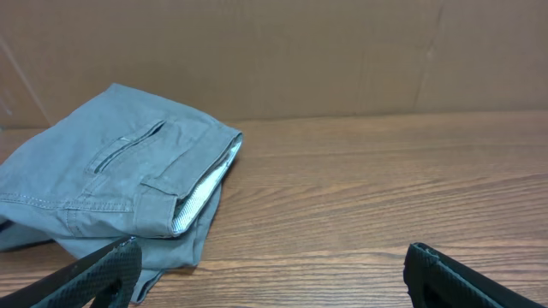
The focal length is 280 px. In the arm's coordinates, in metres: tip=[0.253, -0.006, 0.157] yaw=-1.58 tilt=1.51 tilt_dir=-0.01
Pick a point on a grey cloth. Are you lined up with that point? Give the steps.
Grey cloth: at (115, 175)
Going straight down, the gripper lands: below the picture
Gap right in the picture ≈ -0.175 m
Gap up in the picture ≈ 0.183 m
Picture right, in the arm's axes = (cos(yaw), sin(yaw)) = (cos(-1.58), sin(-1.58)) = (-0.009, -1.000)
Picture up, in the arm's axes = (-sin(yaw), cos(yaw)) = (1.000, -0.009)
Move = gap right * picture right + gap up * picture up = -0.175 * (-0.009, -1.000) + 0.183 * (1.000, -0.009) = (0.185, 0.173) m
Target = tip + move = (0.253, -0.006) + (0.185, 0.173) = (0.438, 0.167) m
Length of the move = sqrt(0.185^2 + 0.173^2) = 0.253 m
Lined up (within 0.02 m)? 0.253 >= 0.02, so no
